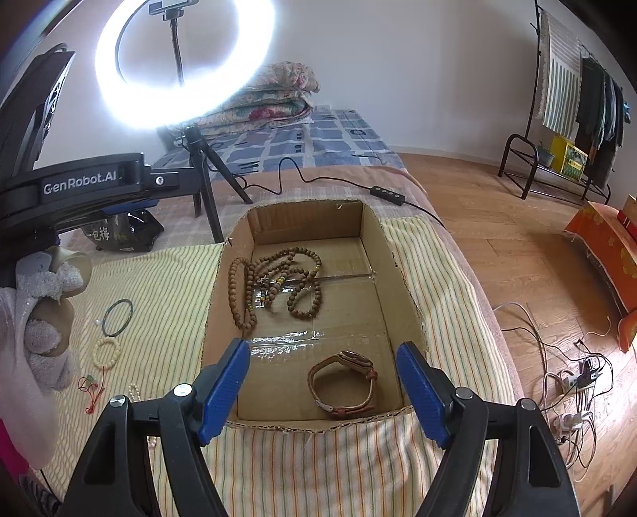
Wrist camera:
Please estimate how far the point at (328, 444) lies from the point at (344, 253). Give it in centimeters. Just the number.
23.1

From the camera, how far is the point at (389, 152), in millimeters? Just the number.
667

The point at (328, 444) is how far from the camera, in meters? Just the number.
0.176

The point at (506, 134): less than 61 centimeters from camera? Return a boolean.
false

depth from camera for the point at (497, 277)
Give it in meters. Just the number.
0.717

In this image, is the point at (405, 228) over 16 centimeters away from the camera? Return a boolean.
true

